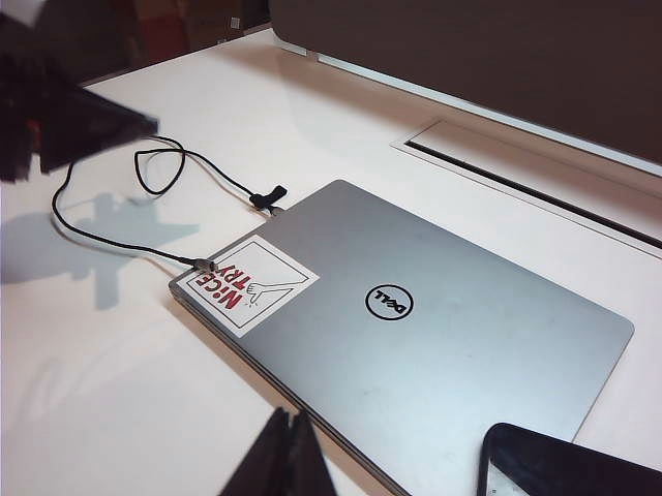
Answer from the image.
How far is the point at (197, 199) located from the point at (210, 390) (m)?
0.257 m
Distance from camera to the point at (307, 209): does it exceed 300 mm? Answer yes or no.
yes
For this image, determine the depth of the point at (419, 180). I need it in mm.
576 mm
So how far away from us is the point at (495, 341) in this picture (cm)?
36.7 cm
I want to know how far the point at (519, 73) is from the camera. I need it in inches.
24.3 in
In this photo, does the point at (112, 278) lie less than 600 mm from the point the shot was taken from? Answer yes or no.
yes
